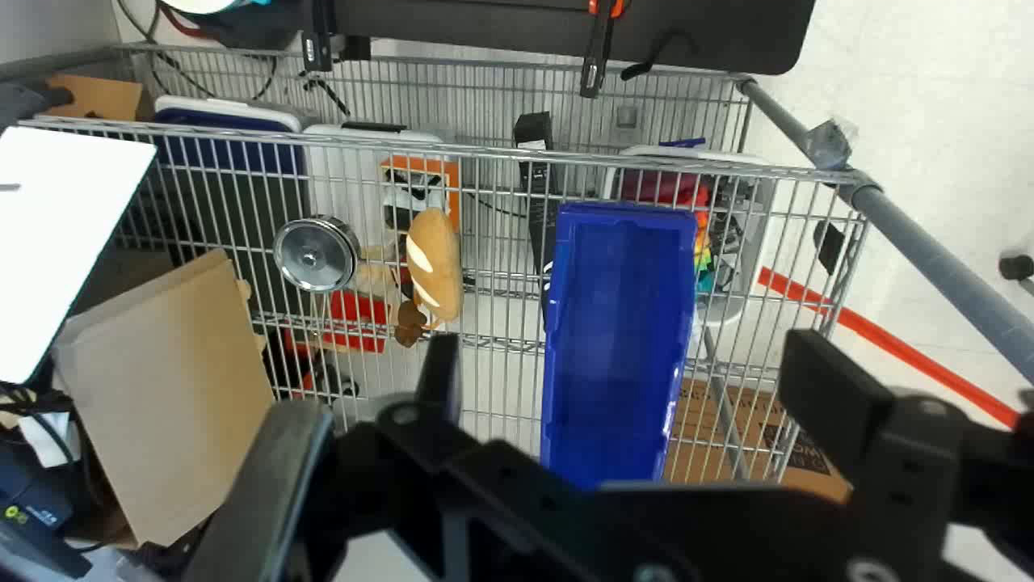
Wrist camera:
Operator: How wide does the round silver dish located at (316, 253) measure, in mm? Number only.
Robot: 104
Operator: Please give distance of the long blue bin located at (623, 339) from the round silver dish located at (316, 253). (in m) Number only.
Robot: 0.382
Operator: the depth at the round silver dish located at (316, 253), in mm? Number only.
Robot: 709
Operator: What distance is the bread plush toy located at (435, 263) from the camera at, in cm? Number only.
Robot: 65.2
